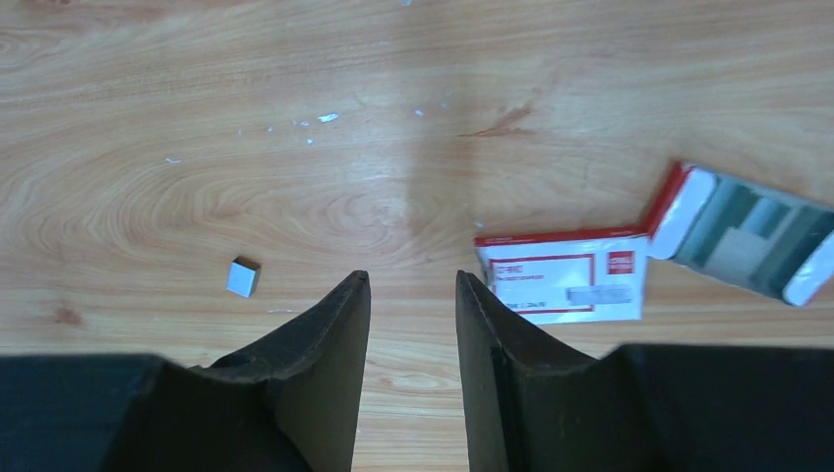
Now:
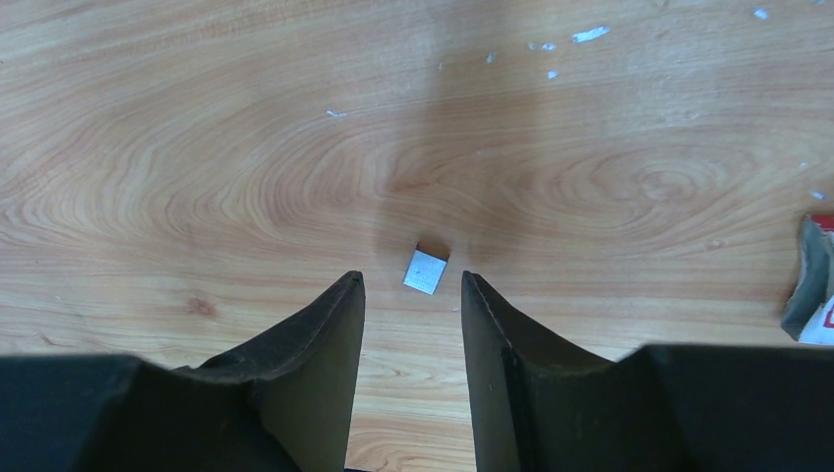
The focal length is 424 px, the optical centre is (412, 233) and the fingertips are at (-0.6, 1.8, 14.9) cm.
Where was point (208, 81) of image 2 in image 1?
[77, 132]
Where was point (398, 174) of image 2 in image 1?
[219, 205]
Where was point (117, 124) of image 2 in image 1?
[2, 160]
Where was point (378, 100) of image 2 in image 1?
[201, 153]
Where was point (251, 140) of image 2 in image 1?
[110, 177]
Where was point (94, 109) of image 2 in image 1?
out of view
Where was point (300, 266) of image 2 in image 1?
[151, 278]
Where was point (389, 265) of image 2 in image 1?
[217, 275]
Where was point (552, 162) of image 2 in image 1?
[319, 199]
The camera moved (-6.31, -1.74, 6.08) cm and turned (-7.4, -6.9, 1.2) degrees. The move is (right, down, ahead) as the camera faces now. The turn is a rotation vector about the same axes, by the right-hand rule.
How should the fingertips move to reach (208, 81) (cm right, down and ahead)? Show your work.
In image 1: (77, 132)
Lens distortion: small
Without the rotation = (77, 132) rotated by (7.4, 6.9, -1.2) degrees = (140, 89)
Disparity in x = 140 − 208 = -68 px
Pixels from centre = 140 − 412 = -272 px
Depth = (focal length × move right − pixels from centre × move ahead) / disparity = (424 × (-6.31) − (-272) × 6.08) / (-68) = (-2675.44 − (-1653.76)) / (-68) = -1021.68 / (-68) = 15.0 cm
Right of the camera ≈ -7.4 cm
Down from the camera ≈ -5.5 cm
From the fingertips = (right, down, depth) − fingertips = (-7.4, -5.5, 15.0) − (-0.6, 1.8, 14.9) = (-6.8, -7.3, 0.1) cm
Is that point where the fingertips would close? no
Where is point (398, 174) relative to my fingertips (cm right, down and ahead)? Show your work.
In image 1: (219, 205)
Lens distortion: small
Without the rotation = (219, 205) rotated by (7.4, 6.9, -1.2) degrees = (274, 155)
Disparity in x = 274 − 398 = -124 px
Pixels from centre = 274 − 412 = -138 px
Depth = (focal length × move right − pixels from centre × move ahead) / disparity = (424 × (-6.31) − (-138) × 6.08) / (-124) = (-2675.44 − (-839.04)) / (-124) = -1836.4 / (-124) = 14.8 cm
Right of the camera = (x − centre x) × depth / focal length = (398 − 412) × 14.8 / 424 = -0.5 cm
Down from the camera = (y − centre y) × depth / focal length = (174 − 233) × 14.8 / 424 = -2.1 cm
From the fingertips = (right, down, depth) − fingertips = (-0.5, -2.1, 14.8) − (-0.6, 1.8, 14.9) = (0.1, -3.9, -0.1) cm
Is that point where the fingertips would close? no
